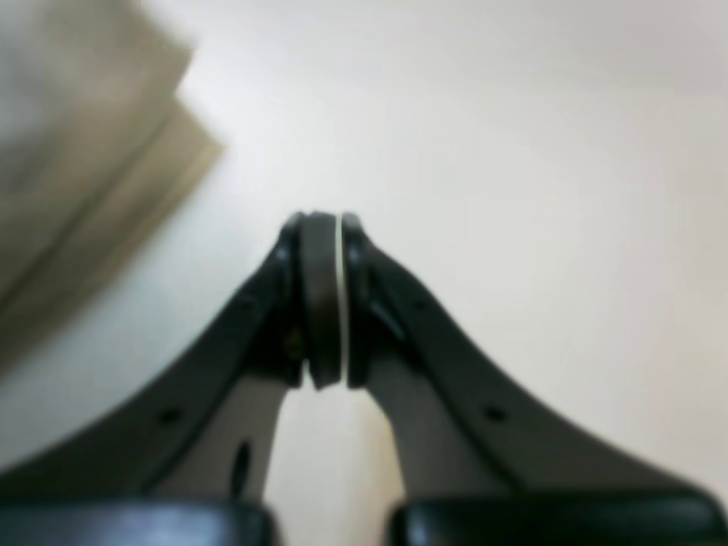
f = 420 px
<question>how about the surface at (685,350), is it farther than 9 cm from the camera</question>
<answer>Yes.</answer>
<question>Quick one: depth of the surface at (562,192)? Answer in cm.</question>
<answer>Maybe 18.8 cm.</answer>
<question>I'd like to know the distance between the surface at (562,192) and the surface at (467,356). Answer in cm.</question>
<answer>Somewhere around 14.5 cm.</answer>
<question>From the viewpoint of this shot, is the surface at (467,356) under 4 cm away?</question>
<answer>No.</answer>
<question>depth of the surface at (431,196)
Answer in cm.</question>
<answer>About 18.0 cm from the camera.</answer>
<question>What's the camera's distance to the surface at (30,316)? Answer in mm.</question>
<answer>I'd estimate 150 mm.</answer>
